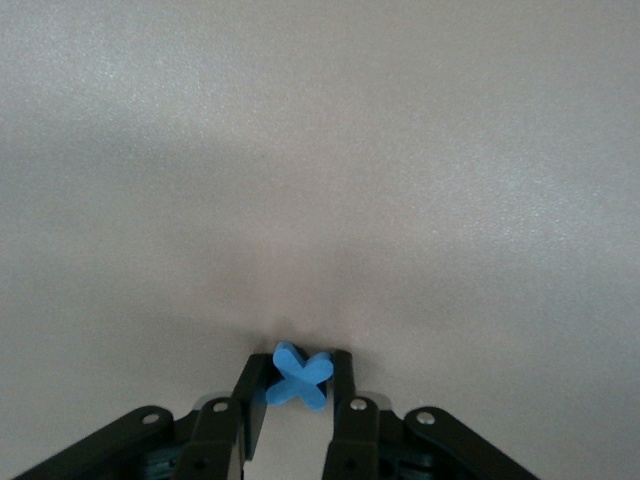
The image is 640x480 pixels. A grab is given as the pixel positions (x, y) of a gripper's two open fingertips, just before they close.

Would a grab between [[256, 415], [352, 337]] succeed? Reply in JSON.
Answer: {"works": true}

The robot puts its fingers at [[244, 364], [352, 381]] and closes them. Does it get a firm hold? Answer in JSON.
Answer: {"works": true}

